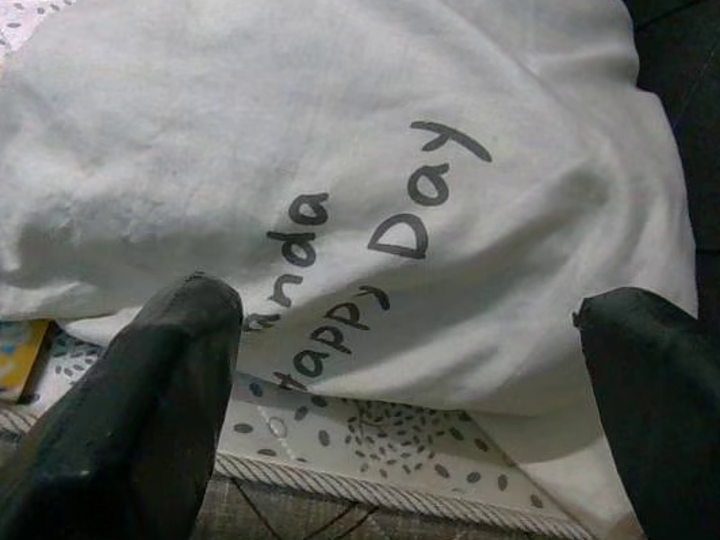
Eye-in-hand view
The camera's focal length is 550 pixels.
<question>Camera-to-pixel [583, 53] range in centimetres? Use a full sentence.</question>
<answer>Pixel [583, 53] has a depth from the camera of 26.4 cm.</answer>
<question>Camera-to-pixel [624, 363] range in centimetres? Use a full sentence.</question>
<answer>Pixel [624, 363] has a depth from the camera of 8.6 cm.</answer>
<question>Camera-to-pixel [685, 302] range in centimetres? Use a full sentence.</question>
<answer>Pixel [685, 302] has a depth from the camera of 20.7 cm.</answer>
